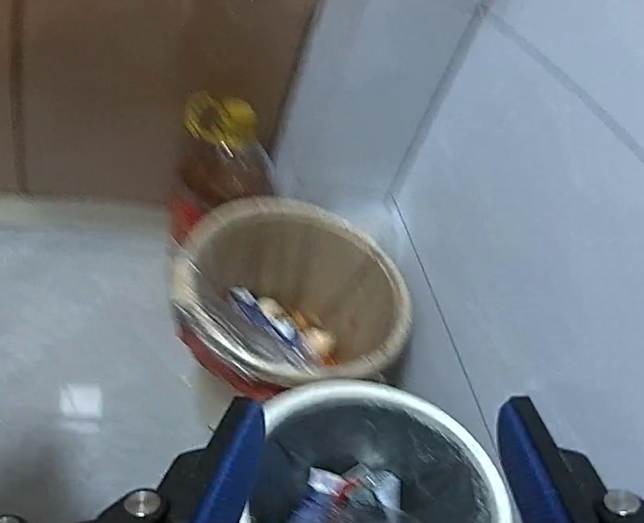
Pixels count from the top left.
> what depth is the point at (354, 81) at
56.9cm
> Find out if the point at (506, 296) is farther than 80cm from the camera
True or false?
False
> I'd like the distance from the camera to the point at (550, 324).
39.5cm
> Could you estimate how far the point at (386, 24) is from the camera?
51.9cm
